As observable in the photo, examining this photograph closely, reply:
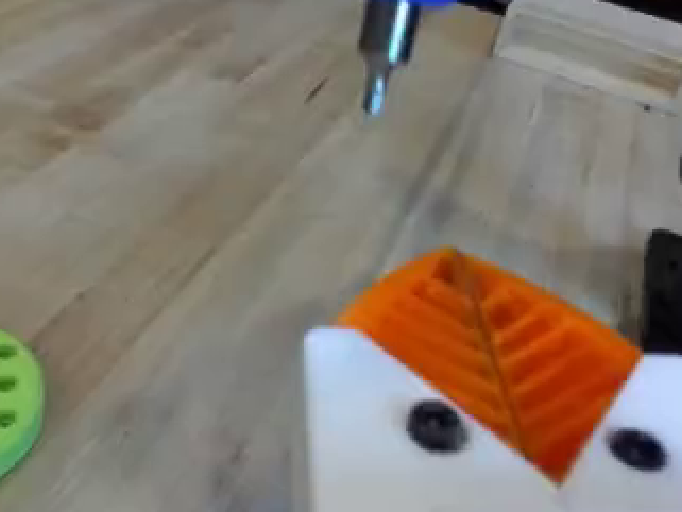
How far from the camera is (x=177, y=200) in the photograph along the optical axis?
480 mm

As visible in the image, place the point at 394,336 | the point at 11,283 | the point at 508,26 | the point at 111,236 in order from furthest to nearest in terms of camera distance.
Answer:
1. the point at 508,26
2. the point at 111,236
3. the point at 11,283
4. the point at 394,336

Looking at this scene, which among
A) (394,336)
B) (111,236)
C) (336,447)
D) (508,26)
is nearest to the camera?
(336,447)

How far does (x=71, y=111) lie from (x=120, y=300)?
207mm

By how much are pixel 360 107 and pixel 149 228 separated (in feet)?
0.818

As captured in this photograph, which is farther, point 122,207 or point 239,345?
point 122,207

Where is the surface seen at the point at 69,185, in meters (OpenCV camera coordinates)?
(-0.170, -0.044, 0.468)

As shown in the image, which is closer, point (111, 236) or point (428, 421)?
point (428, 421)

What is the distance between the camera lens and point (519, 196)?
1.886 feet

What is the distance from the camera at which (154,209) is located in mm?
469

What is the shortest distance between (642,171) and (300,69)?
0.294 m

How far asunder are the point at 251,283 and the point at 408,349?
0.305m

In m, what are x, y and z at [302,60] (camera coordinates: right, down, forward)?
(-0.035, -0.175, 0.689)

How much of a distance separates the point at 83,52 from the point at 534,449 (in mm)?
590

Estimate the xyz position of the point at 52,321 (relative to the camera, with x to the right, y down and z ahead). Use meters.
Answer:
(-0.145, 0.033, 0.376)

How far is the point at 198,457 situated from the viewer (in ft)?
1.091

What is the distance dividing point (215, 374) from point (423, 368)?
25.7cm

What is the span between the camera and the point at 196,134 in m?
0.550

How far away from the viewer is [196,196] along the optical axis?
0.489 m

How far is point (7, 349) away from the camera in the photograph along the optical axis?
328 mm

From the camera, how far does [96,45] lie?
630mm

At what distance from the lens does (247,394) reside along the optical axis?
367mm

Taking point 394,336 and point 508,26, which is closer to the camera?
point 394,336
